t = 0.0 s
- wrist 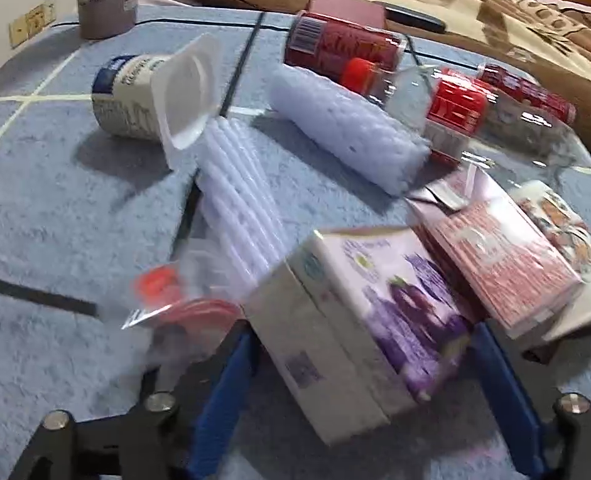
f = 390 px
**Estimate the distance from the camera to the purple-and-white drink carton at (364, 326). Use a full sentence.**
The distance from the camera to the purple-and-white drink carton at (364, 326) comes out to 9.4 cm.

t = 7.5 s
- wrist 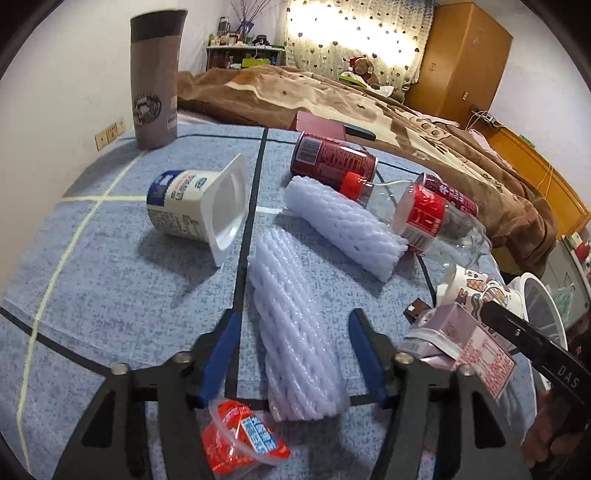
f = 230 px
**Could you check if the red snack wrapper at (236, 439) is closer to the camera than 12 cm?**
yes

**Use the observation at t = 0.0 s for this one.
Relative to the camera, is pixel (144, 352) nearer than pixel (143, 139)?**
yes

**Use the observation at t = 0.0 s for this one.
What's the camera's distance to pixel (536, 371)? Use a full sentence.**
Pixel (536, 371) sits 7.7 cm from the camera.

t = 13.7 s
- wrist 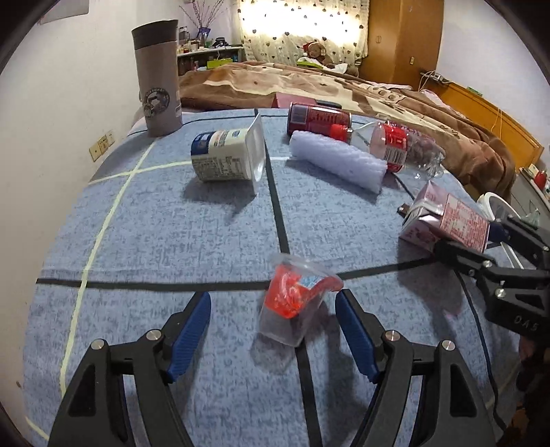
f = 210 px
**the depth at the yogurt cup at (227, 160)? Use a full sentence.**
Seen from the camera, the yogurt cup at (227, 160) lies at a depth of 16.8 cm.

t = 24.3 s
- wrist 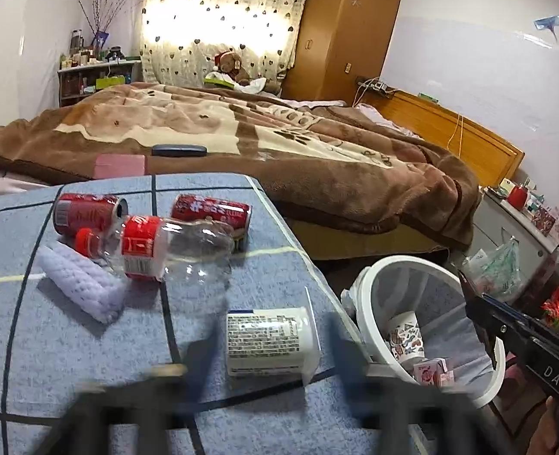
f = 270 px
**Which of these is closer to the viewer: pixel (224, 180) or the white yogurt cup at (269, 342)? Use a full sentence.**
Comparing pixel (224, 180) and the white yogurt cup at (269, 342), the smaller distance from the camera belongs to the white yogurt cup at (269, 342).

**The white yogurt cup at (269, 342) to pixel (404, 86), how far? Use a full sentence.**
Going straight from the white yogurt cup at (269, 342) to pixel (404, 86) covers 216.0 cm.

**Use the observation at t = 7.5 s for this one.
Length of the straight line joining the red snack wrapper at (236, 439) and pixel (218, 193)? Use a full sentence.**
A straight line from the red snack wrapper at (236, 439) to pixel (218, 193) would be 13.1 cm long.

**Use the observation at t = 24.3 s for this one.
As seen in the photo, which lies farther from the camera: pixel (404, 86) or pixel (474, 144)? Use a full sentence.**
For pixel (404, 86) versus pixel (474, 144), the deeper object is pixel (404, 86).

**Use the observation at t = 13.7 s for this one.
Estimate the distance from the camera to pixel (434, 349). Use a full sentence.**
As far as I can tell, pixel (434, 349) is 6.1 cm from the camera.

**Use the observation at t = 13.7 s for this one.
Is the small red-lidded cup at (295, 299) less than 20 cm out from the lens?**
yes

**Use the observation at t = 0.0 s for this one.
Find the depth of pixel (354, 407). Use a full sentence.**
The range from the camera to pixel (354, 407) is 9.7 cm.

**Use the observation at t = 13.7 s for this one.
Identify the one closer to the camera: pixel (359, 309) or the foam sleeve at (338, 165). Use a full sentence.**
Of the foam sleeve at (338, 165) and pixel (359, 309), the one nearer the lens is pixel (359, 309).

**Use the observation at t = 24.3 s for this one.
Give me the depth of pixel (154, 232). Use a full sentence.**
The camera sees pixel (154, 232) at a depth of 20.5 cm.

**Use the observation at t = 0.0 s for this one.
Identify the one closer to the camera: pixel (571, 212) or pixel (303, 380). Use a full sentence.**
Between pixel (303, 380) and pixel (571, 212), the nearer to the camera turns out to be pixel (303, 380).

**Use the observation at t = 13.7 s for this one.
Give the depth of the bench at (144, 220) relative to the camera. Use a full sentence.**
The image puts the bench at (144, 220) at a depth of 16.2 cm.

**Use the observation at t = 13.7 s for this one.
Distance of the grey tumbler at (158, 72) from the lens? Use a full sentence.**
The camera sees the grey tumbler at (158, 72) at a depth of 20.2 cm.

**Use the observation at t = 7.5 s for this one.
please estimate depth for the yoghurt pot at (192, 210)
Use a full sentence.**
The distance from the camera to the yoghurt pot at (192, 210) comes out to 12.6 cm.

